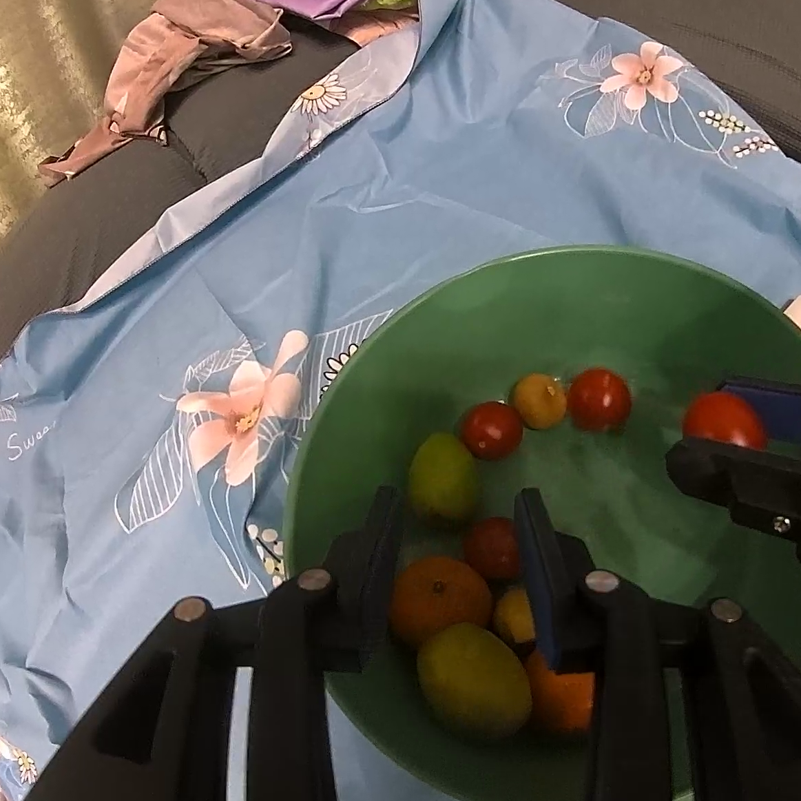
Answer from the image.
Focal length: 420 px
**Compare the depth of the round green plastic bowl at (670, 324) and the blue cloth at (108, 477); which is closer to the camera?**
the round green plastic bowl

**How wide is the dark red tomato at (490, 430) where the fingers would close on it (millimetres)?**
approximately 28 mm

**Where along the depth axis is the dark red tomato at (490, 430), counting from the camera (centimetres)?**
approximately 19.1 cm

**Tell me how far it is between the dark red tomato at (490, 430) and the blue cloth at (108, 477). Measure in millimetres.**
approximately 296 mm

